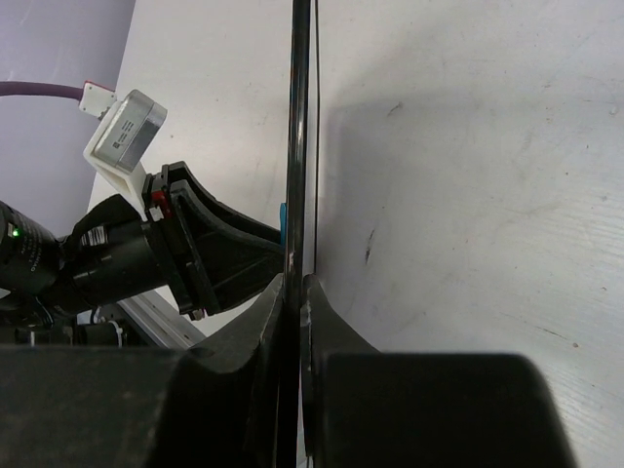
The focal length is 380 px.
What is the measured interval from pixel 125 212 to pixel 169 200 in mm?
44

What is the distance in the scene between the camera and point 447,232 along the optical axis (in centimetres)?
26.6

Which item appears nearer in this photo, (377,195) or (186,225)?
(186,225)

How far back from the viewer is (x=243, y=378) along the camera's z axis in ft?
0.211

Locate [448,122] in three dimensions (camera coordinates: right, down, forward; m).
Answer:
(0.098, -0.084, 0.273)

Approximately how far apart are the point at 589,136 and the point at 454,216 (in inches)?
3.47

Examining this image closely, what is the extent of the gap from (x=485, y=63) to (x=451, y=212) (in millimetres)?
104

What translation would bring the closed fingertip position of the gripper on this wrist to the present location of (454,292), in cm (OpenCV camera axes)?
(10.3, 1.9, 10.9)

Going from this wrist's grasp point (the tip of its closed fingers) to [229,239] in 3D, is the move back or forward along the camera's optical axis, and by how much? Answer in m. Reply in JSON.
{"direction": "forward", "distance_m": 0.125}

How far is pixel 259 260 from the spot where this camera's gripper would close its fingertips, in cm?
14.9

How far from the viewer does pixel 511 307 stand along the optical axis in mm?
234

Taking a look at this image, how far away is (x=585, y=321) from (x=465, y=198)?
101 millimetres

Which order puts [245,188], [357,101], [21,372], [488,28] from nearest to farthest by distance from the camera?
[21,372], [488,28], [357,101], [245,188]

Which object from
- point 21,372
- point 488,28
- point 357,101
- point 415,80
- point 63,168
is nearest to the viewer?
point 21,372

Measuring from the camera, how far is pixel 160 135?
0.557m

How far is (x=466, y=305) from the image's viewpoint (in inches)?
9.92

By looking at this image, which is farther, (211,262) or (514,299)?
(211,262)

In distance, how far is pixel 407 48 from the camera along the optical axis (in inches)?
11.85

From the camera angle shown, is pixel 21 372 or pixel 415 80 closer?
pixel 21 372

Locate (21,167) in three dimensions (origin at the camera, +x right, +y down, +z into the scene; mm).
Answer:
(-510, -128, 662)

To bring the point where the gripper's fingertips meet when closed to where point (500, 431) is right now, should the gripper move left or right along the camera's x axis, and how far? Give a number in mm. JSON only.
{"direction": "right", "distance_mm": 22}

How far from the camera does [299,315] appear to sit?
10.8 centimetres

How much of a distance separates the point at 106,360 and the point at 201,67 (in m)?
0.540

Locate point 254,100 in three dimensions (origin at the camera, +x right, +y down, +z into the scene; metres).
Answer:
(-0.063, -0.153, 0.420)

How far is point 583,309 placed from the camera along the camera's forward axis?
210 mm

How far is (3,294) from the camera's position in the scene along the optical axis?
23.0cm

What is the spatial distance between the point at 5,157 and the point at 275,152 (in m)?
0.550
